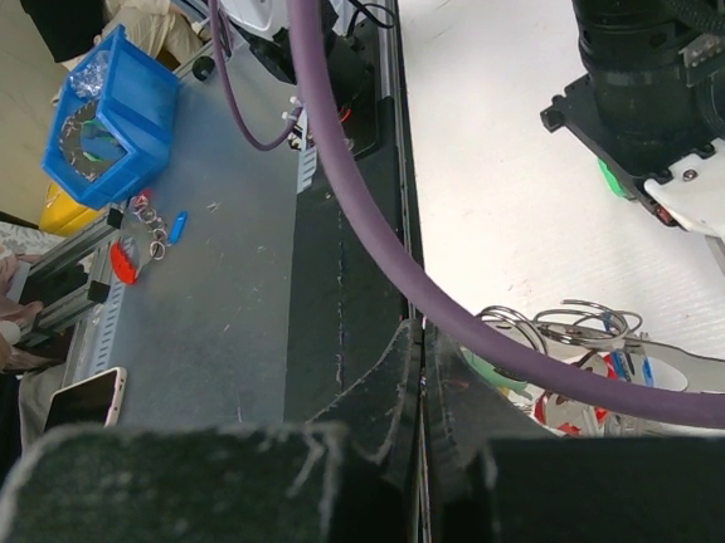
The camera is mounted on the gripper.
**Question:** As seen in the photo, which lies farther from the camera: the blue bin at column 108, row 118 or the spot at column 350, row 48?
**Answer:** blue bin at column 108, row 118

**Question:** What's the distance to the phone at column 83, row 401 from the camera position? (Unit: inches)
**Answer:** 28.1

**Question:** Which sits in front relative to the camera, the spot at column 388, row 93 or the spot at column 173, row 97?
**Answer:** spot at column 388, row 93

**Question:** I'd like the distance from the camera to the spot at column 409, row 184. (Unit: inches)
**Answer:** 19.4

